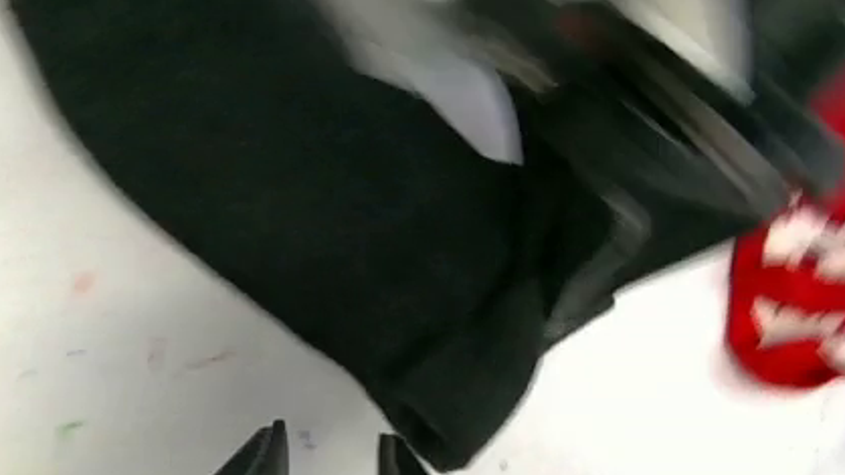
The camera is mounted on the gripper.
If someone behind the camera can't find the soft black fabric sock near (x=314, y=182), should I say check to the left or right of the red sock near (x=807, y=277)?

Left

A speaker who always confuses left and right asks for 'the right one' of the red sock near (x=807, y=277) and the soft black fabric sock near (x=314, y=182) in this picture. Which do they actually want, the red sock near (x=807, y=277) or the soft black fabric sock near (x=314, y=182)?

The soft black fabric sock

